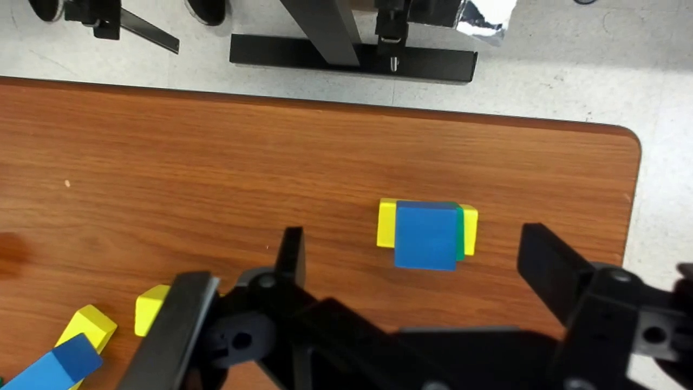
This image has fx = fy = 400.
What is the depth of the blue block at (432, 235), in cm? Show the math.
True size ~ 3.1 cm
Endpoints: (395, 234), (456, 236)
Size in the image = sqrt((456 - 395)**2 + (236 - 234)**2) = 61 px
Depth = focal length * true size / size in the image = 400 * 3.1 / 61 = 20.3 cm
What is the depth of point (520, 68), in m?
0.962
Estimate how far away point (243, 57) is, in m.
1.007
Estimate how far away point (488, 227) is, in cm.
27.1
